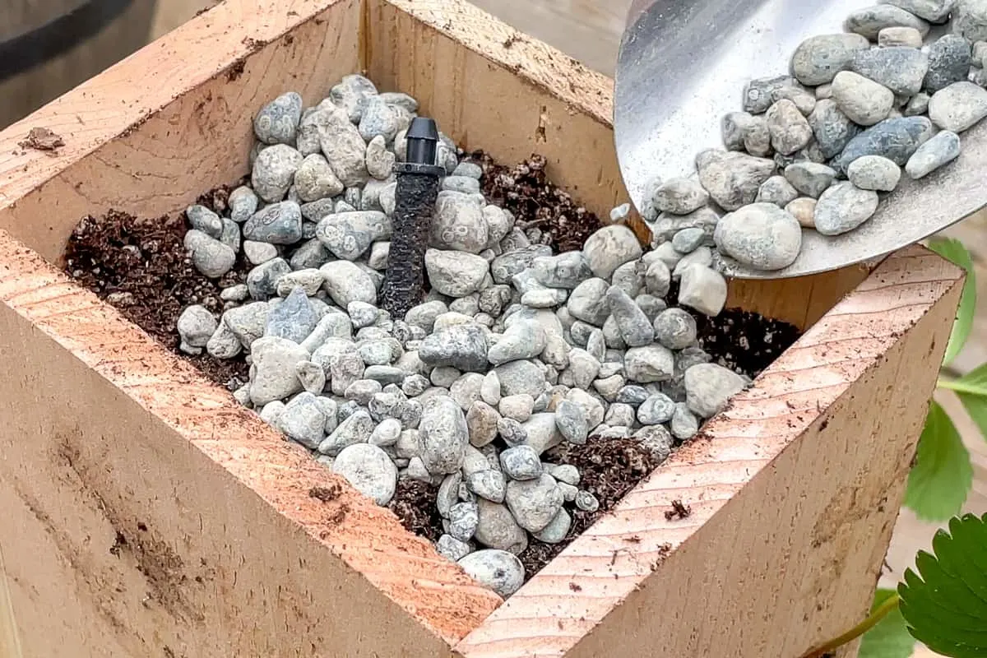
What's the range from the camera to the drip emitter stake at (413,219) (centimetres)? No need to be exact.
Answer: 73 centimetres
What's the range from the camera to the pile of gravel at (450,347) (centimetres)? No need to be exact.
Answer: 69 centimetres
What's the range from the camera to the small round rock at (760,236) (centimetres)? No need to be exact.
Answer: 70 centimetres
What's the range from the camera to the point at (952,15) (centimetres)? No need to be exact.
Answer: 73 centimetres
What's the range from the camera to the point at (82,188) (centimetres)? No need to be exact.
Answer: 73 centimetres
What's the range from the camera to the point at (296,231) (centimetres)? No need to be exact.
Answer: 75 centimetres
